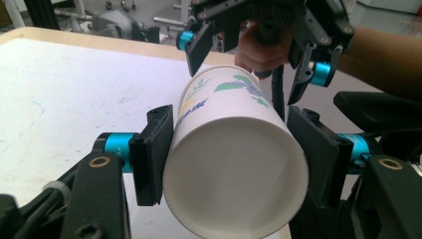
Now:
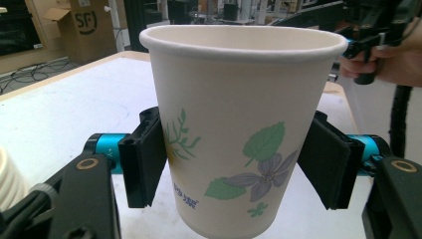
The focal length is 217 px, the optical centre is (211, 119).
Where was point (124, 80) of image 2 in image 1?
[30, 69]
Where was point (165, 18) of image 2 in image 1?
out of view
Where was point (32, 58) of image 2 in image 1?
out of view
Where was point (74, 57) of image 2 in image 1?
out of view
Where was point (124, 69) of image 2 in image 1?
[27, 54]
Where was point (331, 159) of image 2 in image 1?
on the gripper
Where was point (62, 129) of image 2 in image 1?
out of view
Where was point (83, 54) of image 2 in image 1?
out of view
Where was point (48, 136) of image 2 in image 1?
out of view
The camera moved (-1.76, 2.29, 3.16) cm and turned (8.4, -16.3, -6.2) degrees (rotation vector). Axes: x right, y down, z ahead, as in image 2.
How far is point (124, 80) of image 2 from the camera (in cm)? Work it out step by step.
In image 1: (30, 69)
Lens distortion: small
With the camera's turn undone = (30, 69) rotated by (-8.4, 16.3, 6.2) degrees = (123, 94)
Disparity in y = 94 - 80 = 14 px
Pixels from centre = 94 - 119 = -25 px
Depth = (focal length * move down - pixels from centre * move ahead) / disparity = (217 * 2.29 - (-25) * 3.16) / 14 = (496.93 - (-79)) / 14 = 575.93 / 14 = 41.1 cm
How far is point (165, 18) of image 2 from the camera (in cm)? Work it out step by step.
In image 1: out of view, so can't triangulate
Estimated depth: about 251.8 cm
